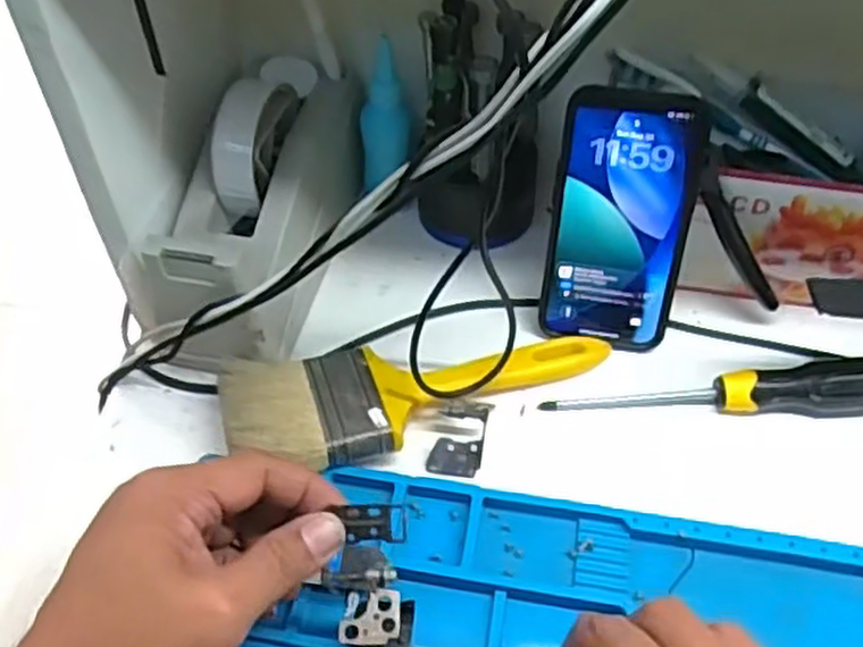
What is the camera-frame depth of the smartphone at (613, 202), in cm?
47.4
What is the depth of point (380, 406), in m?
0.450
